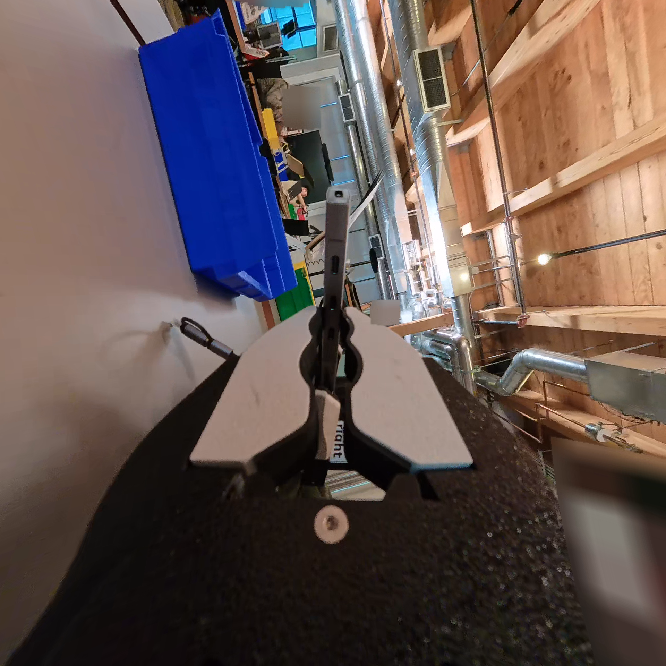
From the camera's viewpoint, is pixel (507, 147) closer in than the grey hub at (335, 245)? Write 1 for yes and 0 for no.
0
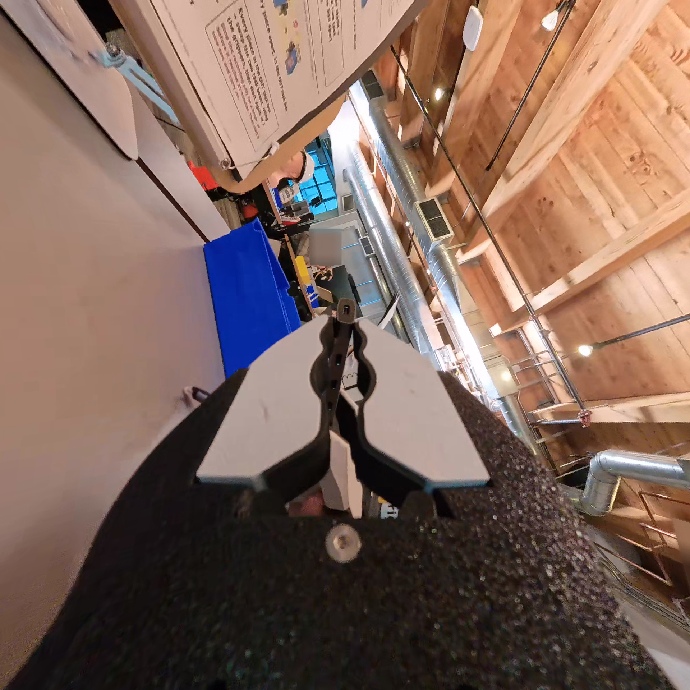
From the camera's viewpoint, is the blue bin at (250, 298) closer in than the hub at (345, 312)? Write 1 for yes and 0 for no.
0
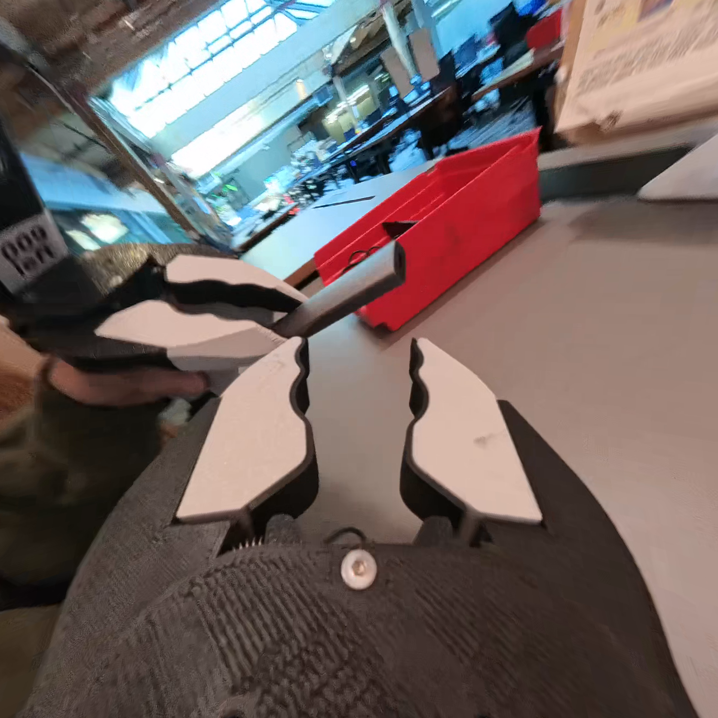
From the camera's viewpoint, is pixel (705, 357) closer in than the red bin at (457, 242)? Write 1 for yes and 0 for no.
1
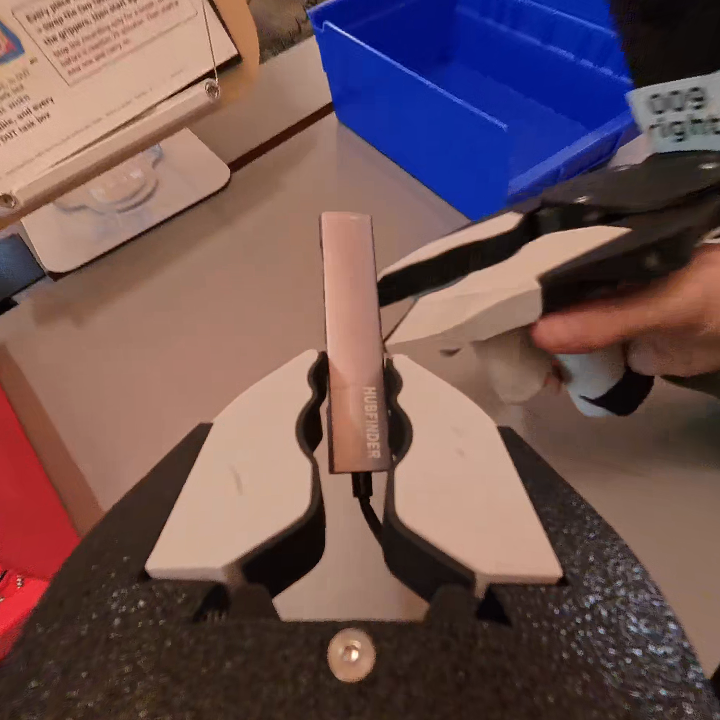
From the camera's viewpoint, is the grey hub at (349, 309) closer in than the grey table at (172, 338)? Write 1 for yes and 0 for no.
1
